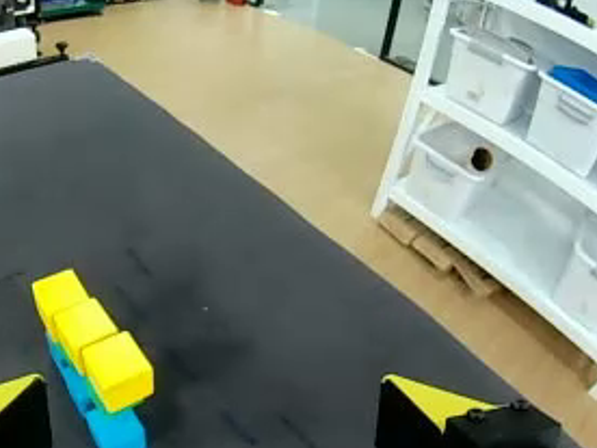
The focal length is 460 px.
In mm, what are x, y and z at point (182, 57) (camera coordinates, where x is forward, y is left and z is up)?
(2738, 720, 1077)

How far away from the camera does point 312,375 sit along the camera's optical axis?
353 mm

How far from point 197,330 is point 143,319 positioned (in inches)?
1.83

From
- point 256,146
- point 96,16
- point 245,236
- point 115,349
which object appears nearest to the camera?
point 115,349

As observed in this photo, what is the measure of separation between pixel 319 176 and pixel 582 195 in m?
1.082

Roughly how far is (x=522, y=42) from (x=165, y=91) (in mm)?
1767

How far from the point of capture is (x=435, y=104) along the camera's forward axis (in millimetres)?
1429

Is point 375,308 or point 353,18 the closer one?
point 375,308

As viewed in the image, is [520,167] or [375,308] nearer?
[375,308]

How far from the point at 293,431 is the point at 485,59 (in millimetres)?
1287

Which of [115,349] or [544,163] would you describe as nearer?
[115,349]

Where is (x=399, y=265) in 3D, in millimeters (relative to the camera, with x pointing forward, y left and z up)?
(1581, -355, -143)

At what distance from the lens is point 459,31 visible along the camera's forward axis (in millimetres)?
1299

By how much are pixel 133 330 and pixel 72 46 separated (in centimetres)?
302.7

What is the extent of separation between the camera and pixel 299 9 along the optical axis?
3760mm

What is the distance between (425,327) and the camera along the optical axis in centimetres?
41.6

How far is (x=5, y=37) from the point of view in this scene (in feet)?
6.454

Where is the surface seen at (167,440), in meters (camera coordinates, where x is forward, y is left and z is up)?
(0.283, 0.086, -0.151)

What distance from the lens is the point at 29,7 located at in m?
2.911

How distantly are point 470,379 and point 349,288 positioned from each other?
0.479 feet

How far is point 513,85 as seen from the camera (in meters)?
1.229

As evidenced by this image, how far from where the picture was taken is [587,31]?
1.030 m

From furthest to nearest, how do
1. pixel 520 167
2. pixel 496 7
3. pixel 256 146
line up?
pixel 256 146 → pixel 520 167 → pixel 496 7
